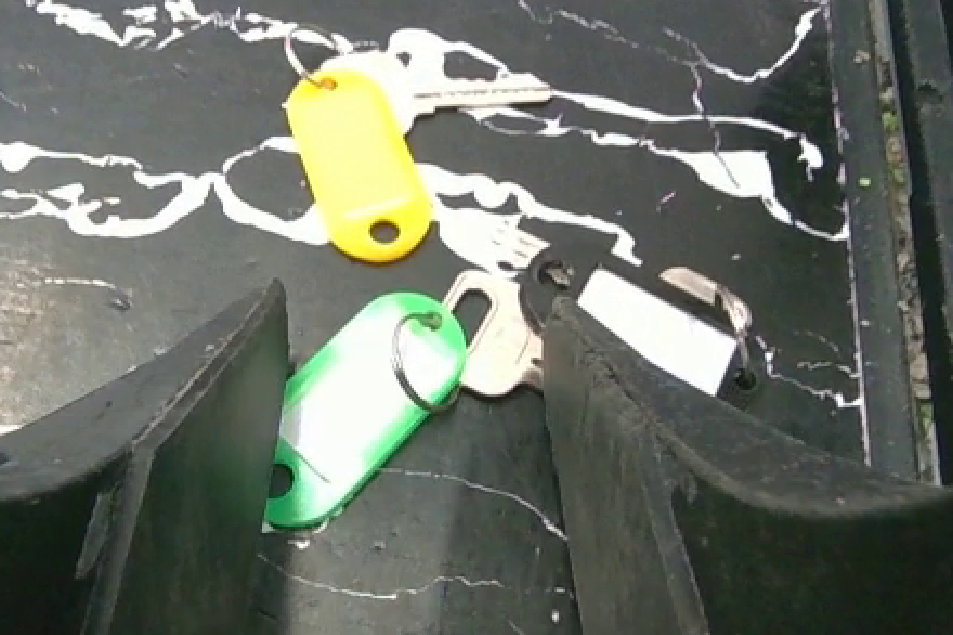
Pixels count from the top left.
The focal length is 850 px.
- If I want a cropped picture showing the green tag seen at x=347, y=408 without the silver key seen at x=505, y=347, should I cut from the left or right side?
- right
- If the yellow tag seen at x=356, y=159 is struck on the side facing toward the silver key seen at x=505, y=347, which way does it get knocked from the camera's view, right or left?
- left
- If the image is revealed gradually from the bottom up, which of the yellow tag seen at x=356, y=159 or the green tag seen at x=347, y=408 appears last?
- the yellow tag
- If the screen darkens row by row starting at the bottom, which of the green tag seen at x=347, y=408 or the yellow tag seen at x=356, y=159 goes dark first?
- the green tag
